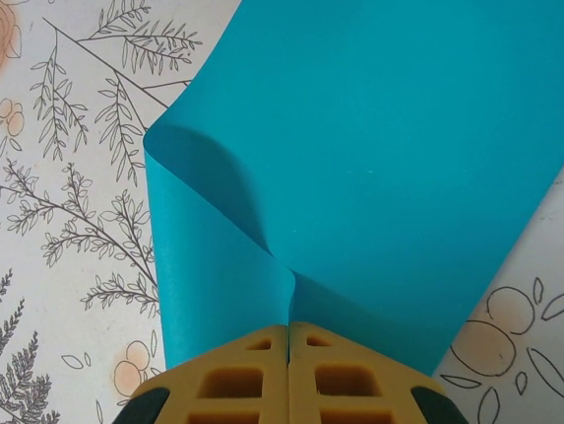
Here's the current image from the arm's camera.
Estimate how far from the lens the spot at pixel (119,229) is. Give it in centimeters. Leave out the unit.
12.3
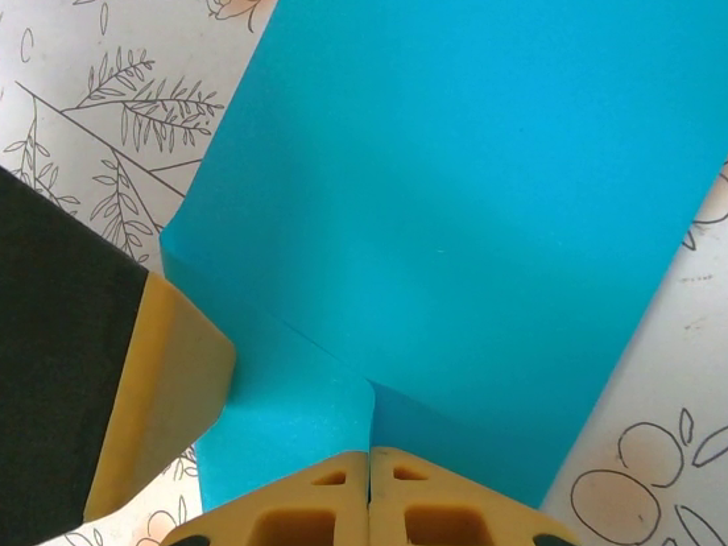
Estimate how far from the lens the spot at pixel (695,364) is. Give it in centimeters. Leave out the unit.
7.9
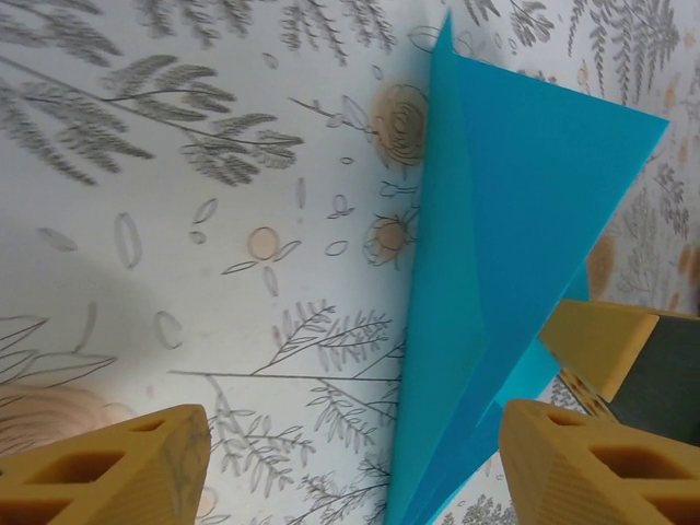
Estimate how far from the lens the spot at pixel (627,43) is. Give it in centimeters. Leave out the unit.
23.6
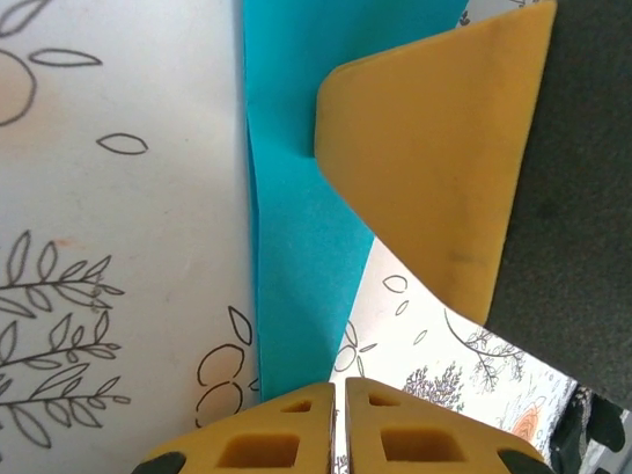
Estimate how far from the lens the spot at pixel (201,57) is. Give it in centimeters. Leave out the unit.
6.2
